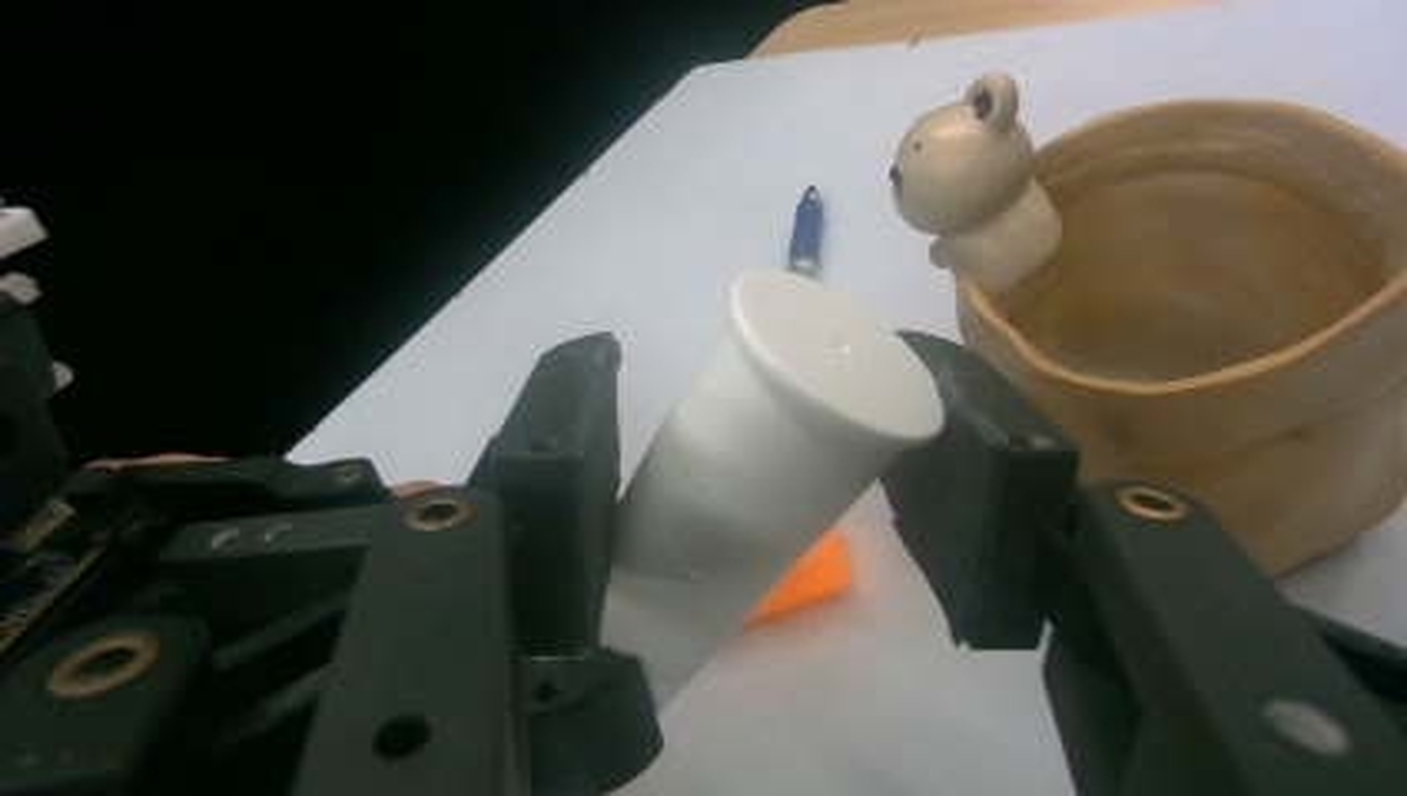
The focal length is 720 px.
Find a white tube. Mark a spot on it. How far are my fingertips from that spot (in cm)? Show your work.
Where the fingertips would meet: at (759, 440), depth: about 11.2 cm
White tube: at (808, 402), depth: about 7.7 cm
Forward = object depth - fingertip depth = 7.7 - 11.2 = -3.5 cm
Right of the fingertips: about 0.2 cm
Down from the fingertips: about -0.6 cm
Straight-line distance = sqrt(forward^2 + right^2 + down^2) = sqrt((-3.5)^2 + 0.2^2 + (-0.6)^2) = 3.6 cm
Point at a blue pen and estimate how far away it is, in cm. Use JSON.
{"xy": [808, 257], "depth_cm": 29.6}
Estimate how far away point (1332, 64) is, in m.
0.234
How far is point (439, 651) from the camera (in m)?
0.056
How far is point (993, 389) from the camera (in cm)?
9.0
